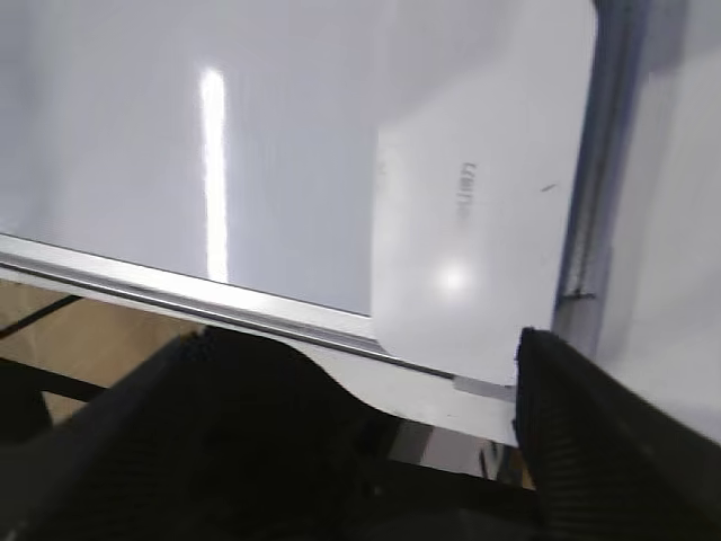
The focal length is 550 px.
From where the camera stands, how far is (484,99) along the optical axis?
167 mm

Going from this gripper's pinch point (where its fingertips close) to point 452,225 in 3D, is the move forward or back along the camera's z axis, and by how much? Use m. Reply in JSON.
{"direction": "forward", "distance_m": 0.058}

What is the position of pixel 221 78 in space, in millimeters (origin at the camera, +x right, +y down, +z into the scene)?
(-58, -70, 228)

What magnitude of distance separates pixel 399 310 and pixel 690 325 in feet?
0.352

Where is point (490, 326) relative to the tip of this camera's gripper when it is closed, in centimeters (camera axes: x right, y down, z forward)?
(4.4, 0.0, 6.6)

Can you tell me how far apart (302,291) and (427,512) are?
0.132 meters

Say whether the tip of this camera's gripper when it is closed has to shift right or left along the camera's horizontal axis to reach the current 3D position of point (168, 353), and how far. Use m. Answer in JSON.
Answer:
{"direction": "left", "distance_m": 0.035}

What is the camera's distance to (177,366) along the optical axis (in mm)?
102

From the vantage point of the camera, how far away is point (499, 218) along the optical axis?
17.3 centimetres

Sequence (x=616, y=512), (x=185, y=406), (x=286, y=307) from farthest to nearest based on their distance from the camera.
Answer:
(x=286, y=307) > (x=185, y=406) > (x=616, y=512)

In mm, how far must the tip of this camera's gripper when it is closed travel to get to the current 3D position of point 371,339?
115

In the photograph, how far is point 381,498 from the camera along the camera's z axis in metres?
0.323

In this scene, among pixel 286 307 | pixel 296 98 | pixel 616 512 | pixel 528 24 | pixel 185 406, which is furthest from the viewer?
pixel 286 307

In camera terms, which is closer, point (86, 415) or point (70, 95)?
point (86, 415)

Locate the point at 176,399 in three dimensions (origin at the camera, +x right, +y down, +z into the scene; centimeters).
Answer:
(-3.4, 2.7, 10.2)

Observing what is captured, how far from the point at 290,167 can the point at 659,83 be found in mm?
138

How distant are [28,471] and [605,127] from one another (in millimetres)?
179

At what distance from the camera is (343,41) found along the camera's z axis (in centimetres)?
20.8

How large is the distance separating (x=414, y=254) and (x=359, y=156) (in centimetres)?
5.3

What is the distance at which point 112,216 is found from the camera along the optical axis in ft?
0.872

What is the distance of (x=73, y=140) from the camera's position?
0.856ft

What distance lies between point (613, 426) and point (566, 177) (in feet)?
0.323

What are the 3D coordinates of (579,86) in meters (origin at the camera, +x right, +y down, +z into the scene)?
(0.062, -0.047, 0.159)

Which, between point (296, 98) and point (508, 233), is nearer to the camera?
point (508, 233)

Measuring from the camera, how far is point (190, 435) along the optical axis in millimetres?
109

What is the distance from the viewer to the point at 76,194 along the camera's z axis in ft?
0.883
